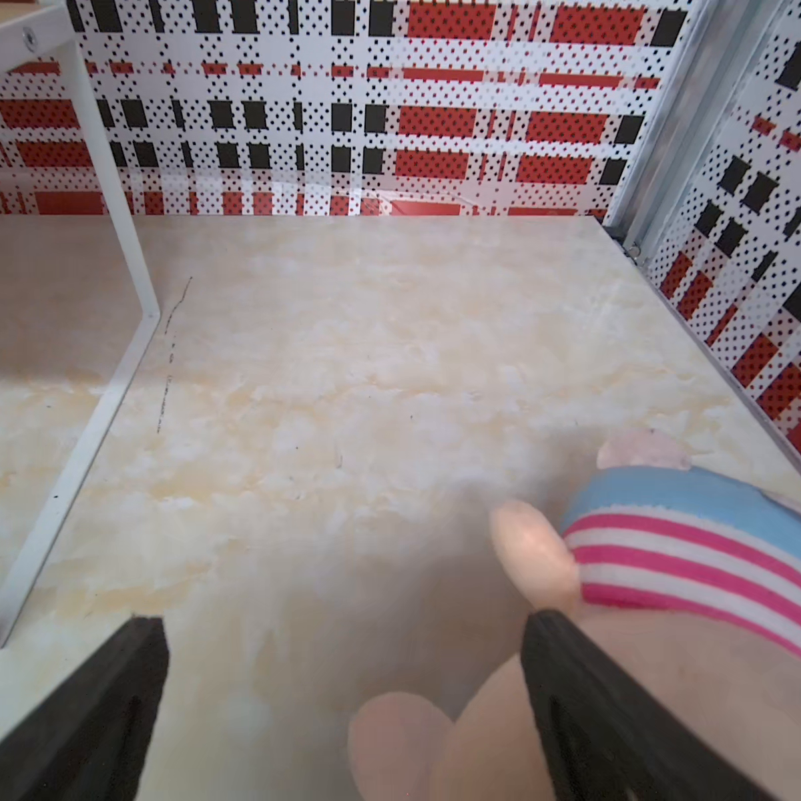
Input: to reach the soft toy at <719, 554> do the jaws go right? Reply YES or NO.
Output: YES.
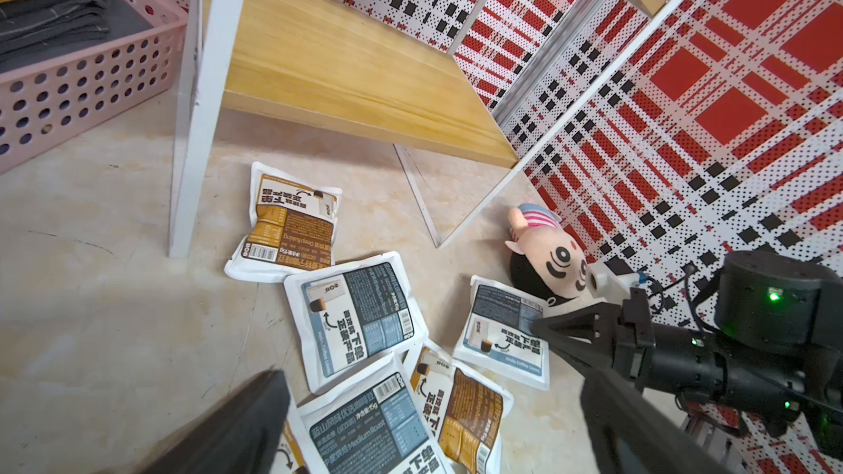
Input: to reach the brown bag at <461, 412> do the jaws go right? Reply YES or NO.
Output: YES.
